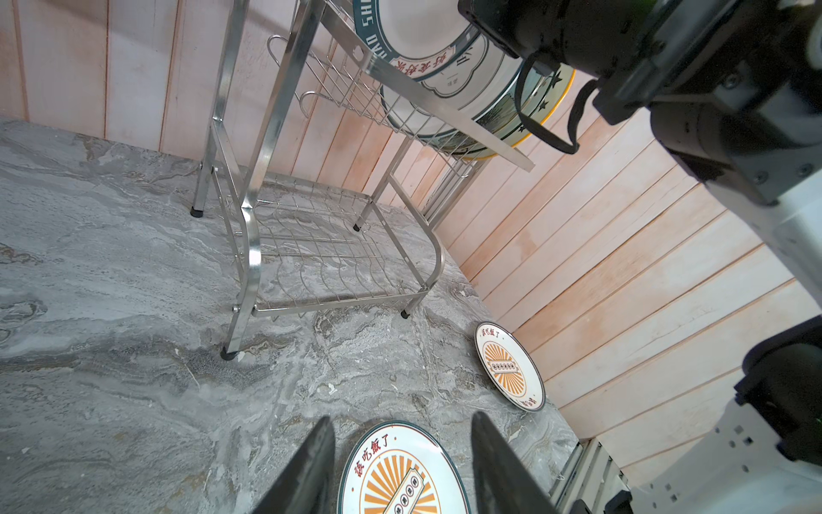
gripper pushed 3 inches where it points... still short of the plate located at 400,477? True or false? true
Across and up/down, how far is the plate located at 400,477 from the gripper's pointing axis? left by 0.1 inches and down by 11.4 inches
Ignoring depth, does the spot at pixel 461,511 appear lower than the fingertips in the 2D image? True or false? true
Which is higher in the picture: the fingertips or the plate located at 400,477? the fingertips
